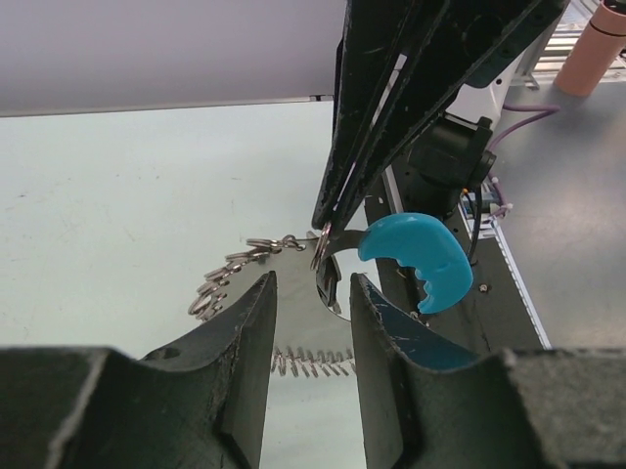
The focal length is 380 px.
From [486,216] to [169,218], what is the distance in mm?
418

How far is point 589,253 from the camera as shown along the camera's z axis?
0.473m

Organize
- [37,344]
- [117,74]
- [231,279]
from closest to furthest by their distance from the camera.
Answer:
[231,279]
[37,344]
[117,74]

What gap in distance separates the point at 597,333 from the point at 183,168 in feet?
1.831

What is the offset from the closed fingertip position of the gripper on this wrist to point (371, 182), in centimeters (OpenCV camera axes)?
(2.1, -3.7, -1.7)

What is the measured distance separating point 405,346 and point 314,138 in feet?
1.784

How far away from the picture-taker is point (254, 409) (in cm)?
10.2

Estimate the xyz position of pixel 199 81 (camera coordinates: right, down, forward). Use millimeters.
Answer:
(-207, -275, 669)

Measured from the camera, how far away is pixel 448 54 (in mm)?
102

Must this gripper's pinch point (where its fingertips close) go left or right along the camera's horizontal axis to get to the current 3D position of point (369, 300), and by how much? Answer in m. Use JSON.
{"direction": "right", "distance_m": 0.018}

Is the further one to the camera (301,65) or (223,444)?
(301,65)

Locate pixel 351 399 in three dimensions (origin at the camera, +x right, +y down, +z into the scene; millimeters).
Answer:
(35, 161, 377)

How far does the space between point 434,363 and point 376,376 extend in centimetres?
2.7

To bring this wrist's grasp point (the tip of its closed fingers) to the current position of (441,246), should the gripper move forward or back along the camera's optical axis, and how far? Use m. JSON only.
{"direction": "forward", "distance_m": 0.031}

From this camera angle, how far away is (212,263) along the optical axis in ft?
1.520

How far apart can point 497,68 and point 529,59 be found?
657mm

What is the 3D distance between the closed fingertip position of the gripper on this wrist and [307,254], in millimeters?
18

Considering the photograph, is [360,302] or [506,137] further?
[506,137]

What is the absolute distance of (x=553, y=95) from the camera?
656mm

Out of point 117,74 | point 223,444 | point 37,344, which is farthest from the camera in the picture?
point 117,74

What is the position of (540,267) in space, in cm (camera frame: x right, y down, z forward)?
(27.2, 3.6, 46.1)

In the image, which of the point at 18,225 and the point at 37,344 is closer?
the point at 37,344

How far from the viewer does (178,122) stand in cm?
61.0

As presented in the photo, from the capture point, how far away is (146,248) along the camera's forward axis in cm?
47.4

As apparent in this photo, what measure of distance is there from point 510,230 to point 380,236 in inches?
15.41

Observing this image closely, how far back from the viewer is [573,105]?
641 millimetres

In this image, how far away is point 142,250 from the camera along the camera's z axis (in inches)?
18.60
